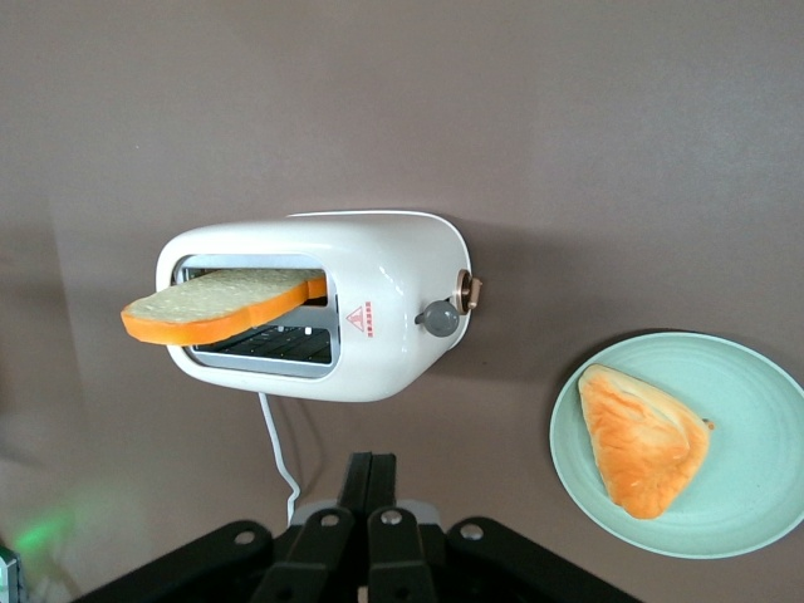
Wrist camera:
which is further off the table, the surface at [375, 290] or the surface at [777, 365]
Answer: The surface at [375, 290] is higher.
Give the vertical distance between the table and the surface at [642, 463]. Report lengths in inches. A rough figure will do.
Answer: Its height is 2 inches.
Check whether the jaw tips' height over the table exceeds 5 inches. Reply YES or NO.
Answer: YES
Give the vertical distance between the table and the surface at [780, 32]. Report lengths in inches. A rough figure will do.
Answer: It's 0 inches up.
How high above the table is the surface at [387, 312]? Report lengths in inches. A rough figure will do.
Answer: Its height is 6 inches.
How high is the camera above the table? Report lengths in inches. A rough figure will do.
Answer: It's 17 inches up.
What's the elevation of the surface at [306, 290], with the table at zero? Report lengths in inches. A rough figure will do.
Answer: It's 6 inches up.
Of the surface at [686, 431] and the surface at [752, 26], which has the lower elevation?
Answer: It's the surface at [752, 26].
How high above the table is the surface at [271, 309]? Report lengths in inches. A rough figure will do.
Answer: Its height is 7 inches.
